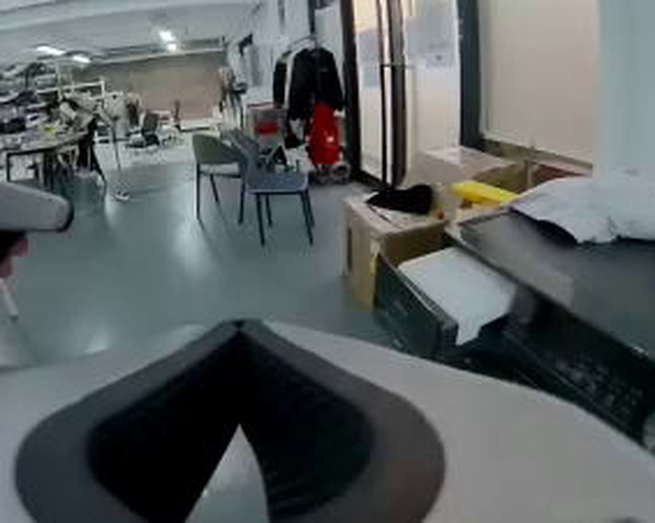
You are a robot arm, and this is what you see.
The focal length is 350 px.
Input: Find the real distance, not the image one, between the point at column 61, row 49 and the point at column 86, row 246. Reply in plain English.
Output: ~3.76 m
Input: Is the point at column 538, row 258 nearer to the point the photo was taken from than the point at column 165, row 211?
Output: Yes.
Input: How far does the point at column 214, row 264 sit from the point at column 31, row 121? Reply in plain English.
Output: 4.01 m
Input: Can you tell how far the point at column 61, row 49 is from the camera? Reply in plain English.
Output: 3.55 m or so.
